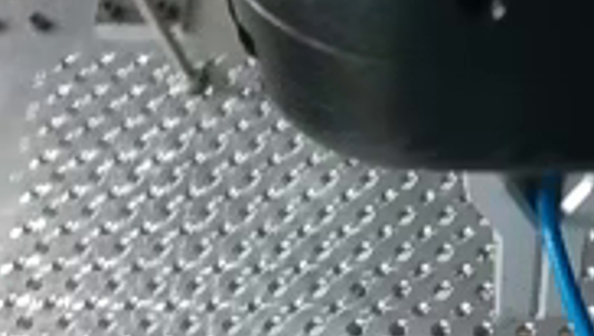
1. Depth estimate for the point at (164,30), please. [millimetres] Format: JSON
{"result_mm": 514}
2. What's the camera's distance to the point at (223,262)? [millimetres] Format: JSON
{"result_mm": 499}
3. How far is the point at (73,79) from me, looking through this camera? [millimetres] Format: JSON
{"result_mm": 571}
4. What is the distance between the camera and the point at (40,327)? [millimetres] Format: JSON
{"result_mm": 502}
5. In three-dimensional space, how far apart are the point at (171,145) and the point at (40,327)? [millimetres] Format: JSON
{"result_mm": 112}
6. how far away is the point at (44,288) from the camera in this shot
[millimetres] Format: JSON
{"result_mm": 512}
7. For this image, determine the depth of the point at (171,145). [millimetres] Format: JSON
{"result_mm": 538}
